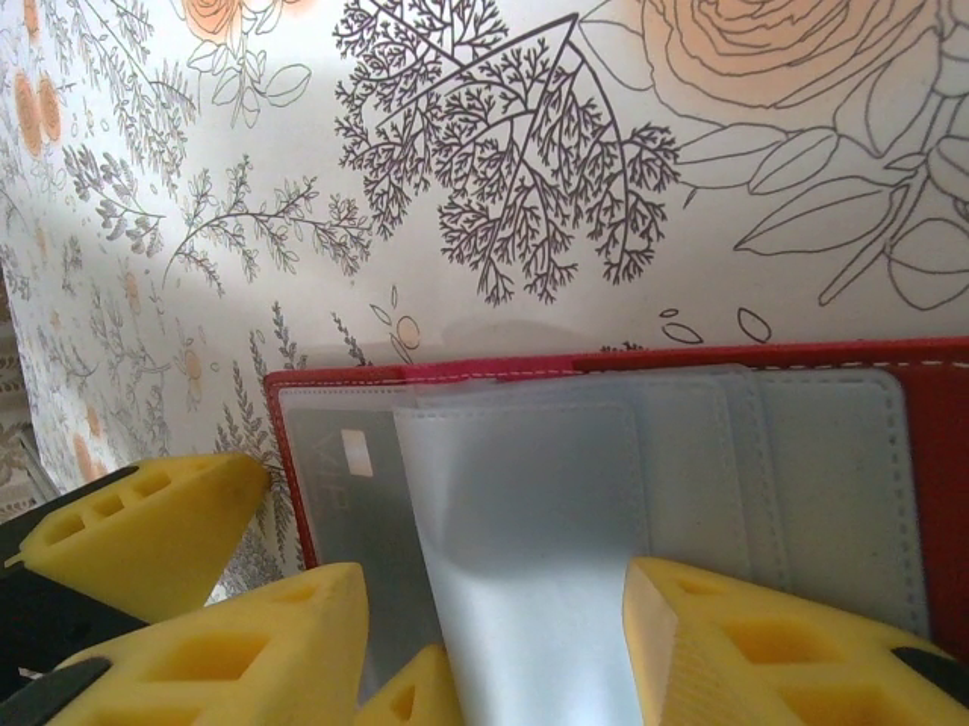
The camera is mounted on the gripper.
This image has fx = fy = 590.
The TCP reaches the red card holder at (930, 369) after a tool-frame translation of five centimetres to the right, four centimetres up and one centimetre back.
